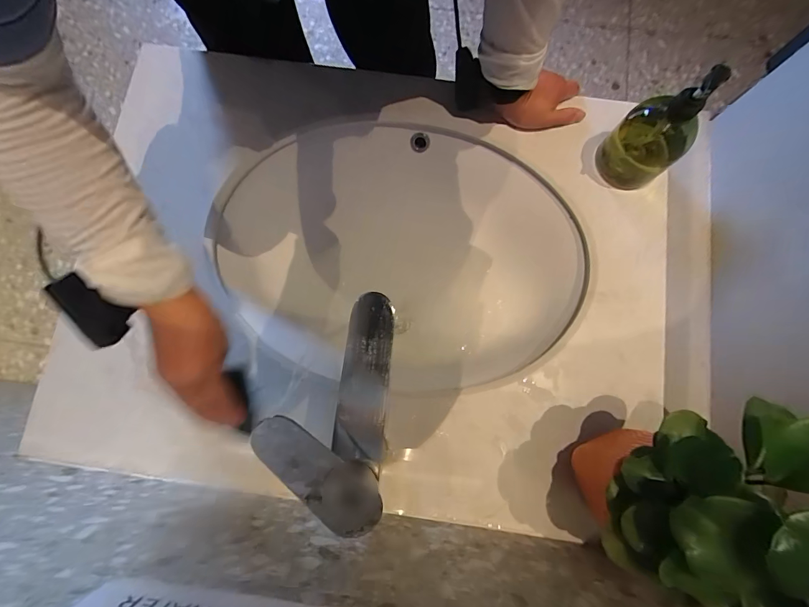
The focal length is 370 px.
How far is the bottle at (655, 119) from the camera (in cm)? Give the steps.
Opposite edges: (600, 176), (730, 68)
Actual size ≈ 20.3 cm
Apparent size = √((730 − 600)² + (176 − 68)²) = 169 px
Distance from the camera = focal length × actual size ÷ apparent size = 370 × 20.3 ÷ 169 = 44.4 cm
